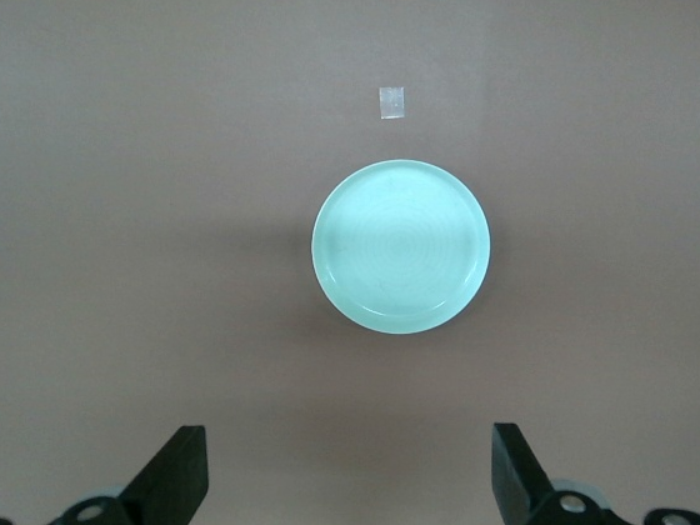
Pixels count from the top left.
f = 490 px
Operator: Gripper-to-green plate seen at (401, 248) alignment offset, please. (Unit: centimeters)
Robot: 3.3 right / 3.5 up
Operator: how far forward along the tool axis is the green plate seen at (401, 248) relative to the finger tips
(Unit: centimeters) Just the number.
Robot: 35.7
